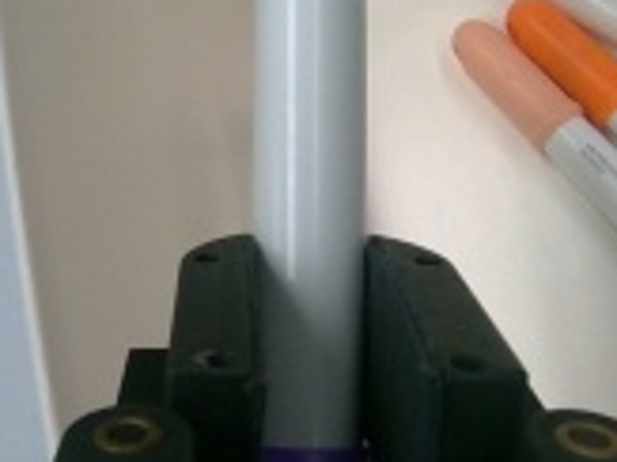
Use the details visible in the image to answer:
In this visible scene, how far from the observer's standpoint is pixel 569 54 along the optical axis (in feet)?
0.817

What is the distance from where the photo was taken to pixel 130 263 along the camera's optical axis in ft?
0.544

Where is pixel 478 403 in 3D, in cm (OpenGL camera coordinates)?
(1.5, -1.6, -7.6)

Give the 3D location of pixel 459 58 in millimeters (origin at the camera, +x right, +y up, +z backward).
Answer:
(46, 54, -264)

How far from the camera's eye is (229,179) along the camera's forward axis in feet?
0.764

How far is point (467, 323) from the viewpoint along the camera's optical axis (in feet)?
0.282

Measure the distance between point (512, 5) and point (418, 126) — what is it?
0.152 feet

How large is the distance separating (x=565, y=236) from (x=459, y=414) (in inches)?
7.21

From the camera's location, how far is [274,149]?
10.9 cm

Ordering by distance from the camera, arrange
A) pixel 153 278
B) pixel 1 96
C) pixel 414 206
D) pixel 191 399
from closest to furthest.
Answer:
pixel 191 399 → pixel 1 96 → pixel 153 278 → pixel 414 206

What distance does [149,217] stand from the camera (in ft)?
0.596

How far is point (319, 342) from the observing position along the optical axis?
0.327 feet

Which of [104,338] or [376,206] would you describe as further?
[376,206]

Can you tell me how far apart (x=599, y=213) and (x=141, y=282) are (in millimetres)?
143

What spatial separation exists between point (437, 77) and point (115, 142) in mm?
129

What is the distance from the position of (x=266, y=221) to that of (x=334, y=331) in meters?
0.017

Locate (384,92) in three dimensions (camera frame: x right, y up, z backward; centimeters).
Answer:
(2.4, 4.5, -27.6)

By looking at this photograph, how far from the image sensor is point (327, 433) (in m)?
0.096

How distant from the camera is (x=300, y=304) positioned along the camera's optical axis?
101mm

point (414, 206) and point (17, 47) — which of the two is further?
point (414, 206)

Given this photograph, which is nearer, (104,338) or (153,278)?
(104,338)

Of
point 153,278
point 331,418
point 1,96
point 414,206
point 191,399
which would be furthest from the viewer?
point 414,206

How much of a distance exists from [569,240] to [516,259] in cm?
1.6
